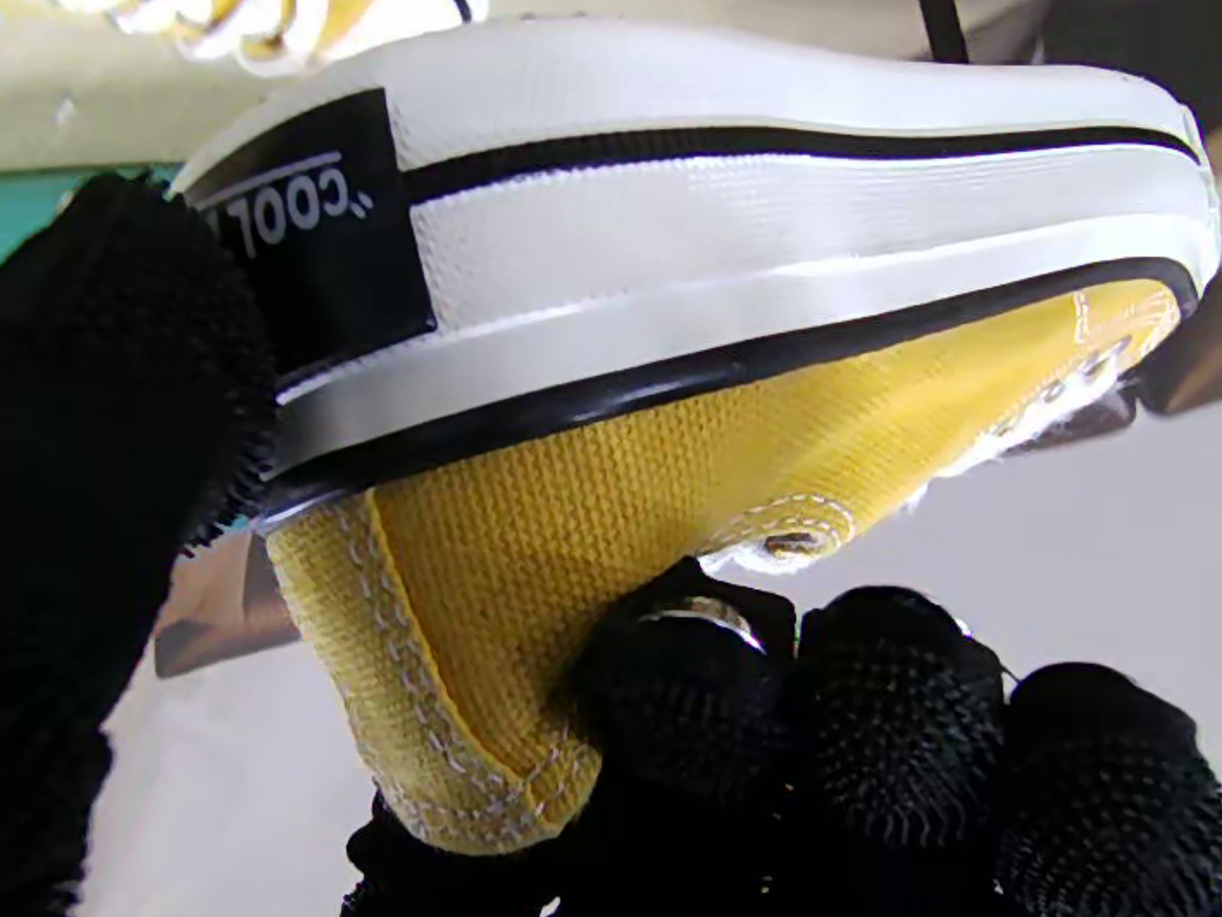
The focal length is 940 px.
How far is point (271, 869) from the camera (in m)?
0.814
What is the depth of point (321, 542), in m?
0.092
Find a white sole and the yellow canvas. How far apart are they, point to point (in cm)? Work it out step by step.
White sole: at (735, 193), depth ≈ 9.3 cm
Yellow canvas: at (597, 536), depth ≈ 9.4 cm
Gap across the image ≈ 3.6 cm
Depth gap = 9.4 - 9.3 = 0.1 cm
Total distance = sqrt(gap across the image^2 + depth gap^2) = sqrt(3.6^2 + 0.1^2) = 3.6 cm
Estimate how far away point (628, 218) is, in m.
0.088
